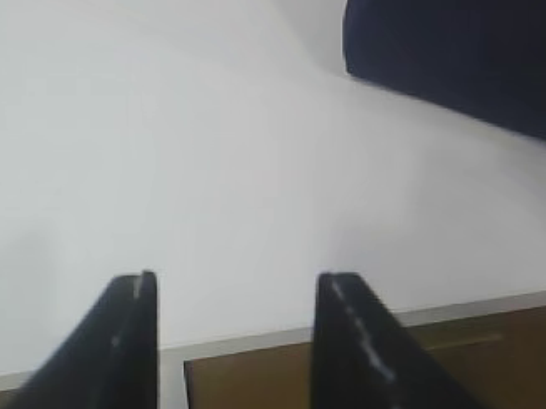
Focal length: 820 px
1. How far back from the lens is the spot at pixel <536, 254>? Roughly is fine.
about 37 centimetres
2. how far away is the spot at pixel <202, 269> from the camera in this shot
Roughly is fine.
about 37 centimetres
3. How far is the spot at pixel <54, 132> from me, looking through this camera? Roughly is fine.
about 40 centimetres
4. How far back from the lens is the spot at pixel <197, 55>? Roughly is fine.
about 43 centimetres
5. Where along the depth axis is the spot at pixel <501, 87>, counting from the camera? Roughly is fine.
about 37 centimetres
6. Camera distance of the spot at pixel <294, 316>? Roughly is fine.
about 36 centimetres
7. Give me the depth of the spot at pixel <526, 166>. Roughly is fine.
about 39 centimetres
